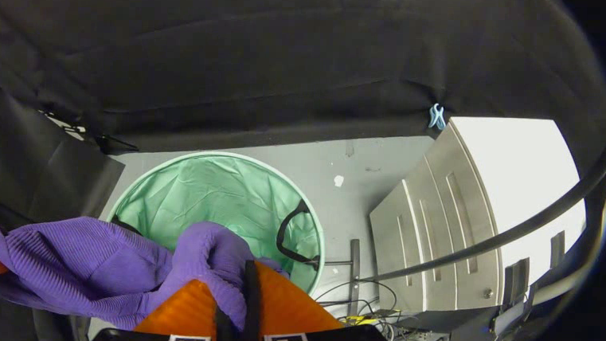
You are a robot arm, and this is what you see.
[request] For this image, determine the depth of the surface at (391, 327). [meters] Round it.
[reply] 0.64
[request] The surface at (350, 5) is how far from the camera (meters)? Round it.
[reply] 0.54
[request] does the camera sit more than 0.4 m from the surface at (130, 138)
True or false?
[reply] True.
